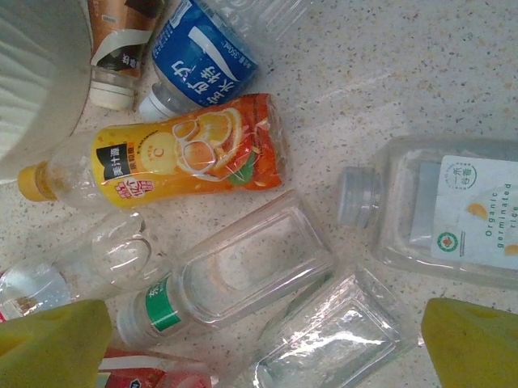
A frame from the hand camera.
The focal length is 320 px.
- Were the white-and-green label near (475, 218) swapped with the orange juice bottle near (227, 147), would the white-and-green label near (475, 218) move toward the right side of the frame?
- no
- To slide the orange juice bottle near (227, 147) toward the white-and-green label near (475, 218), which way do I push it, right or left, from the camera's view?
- right
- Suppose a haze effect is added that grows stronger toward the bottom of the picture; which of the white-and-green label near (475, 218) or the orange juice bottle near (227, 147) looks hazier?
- the white-and-green label
